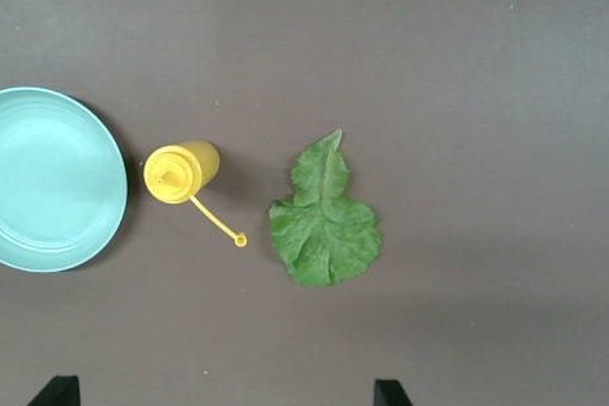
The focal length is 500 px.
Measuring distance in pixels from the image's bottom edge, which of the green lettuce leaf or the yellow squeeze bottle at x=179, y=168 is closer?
the green lettuce leaf
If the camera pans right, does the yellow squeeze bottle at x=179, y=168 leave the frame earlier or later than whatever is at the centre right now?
earlier
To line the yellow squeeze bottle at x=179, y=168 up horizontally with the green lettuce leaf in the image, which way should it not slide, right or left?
left
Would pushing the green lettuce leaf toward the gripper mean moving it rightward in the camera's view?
no
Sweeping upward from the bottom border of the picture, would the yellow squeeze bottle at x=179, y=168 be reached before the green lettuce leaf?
no
